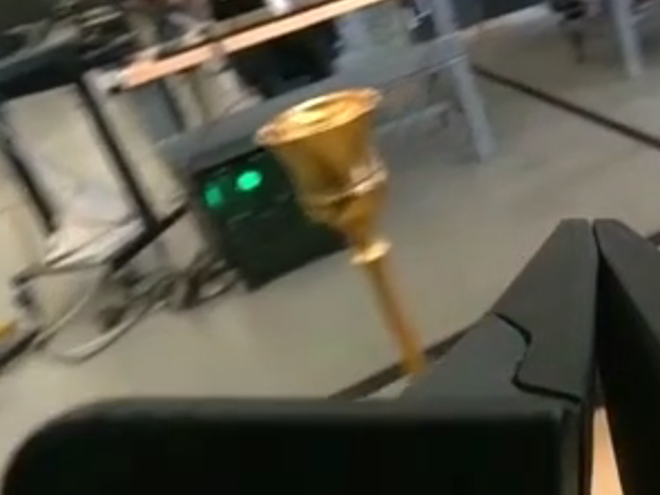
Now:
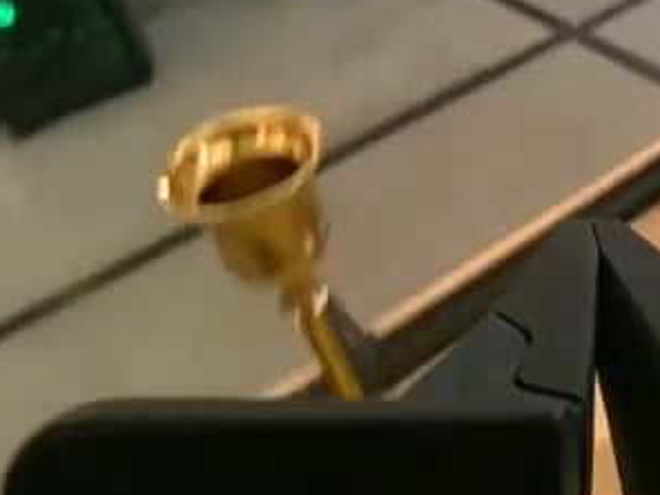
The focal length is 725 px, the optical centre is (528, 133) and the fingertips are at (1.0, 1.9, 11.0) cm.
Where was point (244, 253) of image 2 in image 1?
[308, 173]
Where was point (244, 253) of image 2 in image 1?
[308, 173]
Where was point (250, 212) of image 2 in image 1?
[310, 133]
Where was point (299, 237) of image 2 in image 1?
[352, 162]
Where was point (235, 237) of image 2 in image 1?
[297, 152]
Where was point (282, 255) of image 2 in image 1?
[338, 177]
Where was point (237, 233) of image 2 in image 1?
[299, 148]
